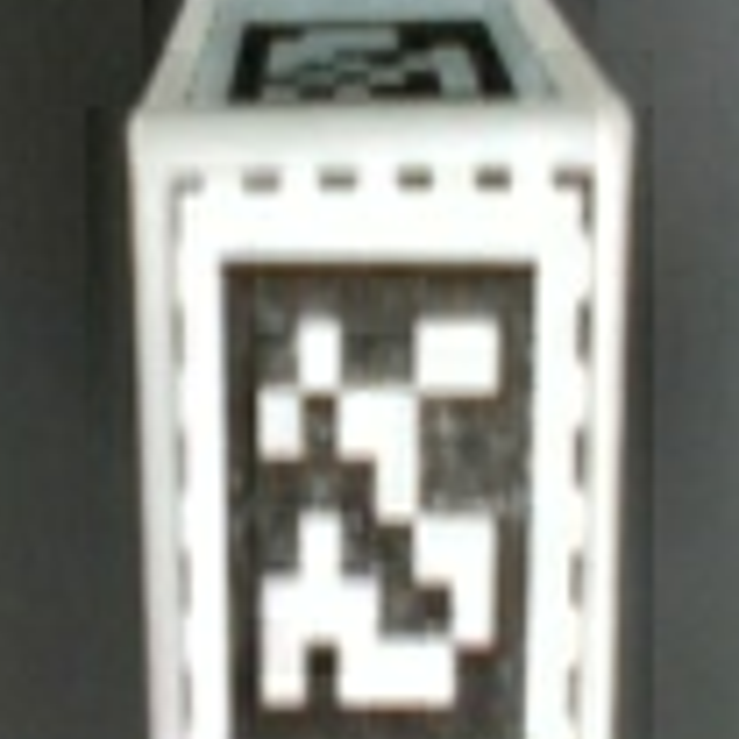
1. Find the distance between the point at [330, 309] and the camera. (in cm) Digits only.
7.1
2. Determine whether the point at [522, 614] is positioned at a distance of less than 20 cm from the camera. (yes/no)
Yes
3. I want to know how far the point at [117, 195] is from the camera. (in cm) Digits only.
10.1
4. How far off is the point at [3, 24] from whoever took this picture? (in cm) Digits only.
9.7
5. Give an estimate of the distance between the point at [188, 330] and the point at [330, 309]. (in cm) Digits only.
0.9
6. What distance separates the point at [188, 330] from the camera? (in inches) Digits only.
2.8
